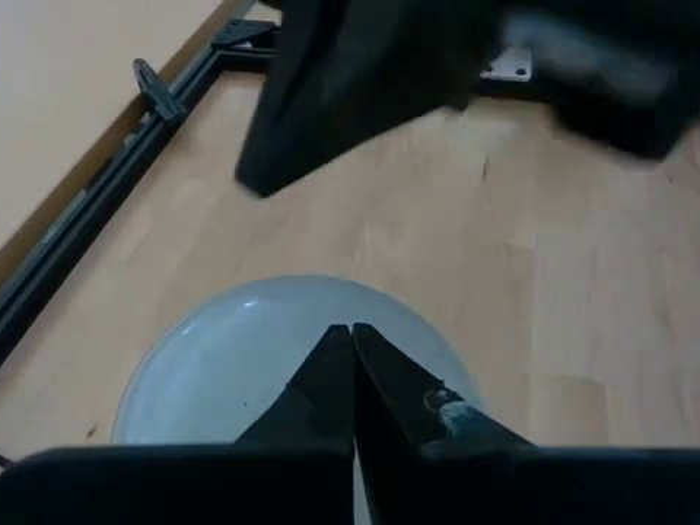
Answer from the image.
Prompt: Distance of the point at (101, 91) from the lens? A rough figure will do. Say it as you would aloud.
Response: forty-one centimetres

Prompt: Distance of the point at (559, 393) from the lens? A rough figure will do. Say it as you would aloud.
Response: twenty-seven centimetres

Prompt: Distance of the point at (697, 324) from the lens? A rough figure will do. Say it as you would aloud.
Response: thirty centimetres

